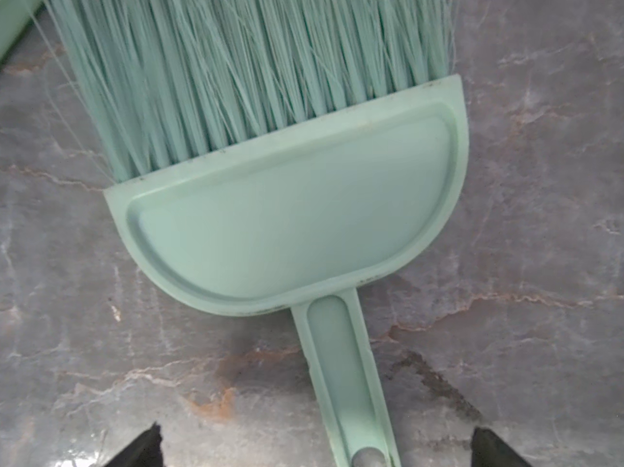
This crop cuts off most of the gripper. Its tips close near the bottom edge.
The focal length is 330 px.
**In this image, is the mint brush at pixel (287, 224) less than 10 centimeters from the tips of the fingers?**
Yep

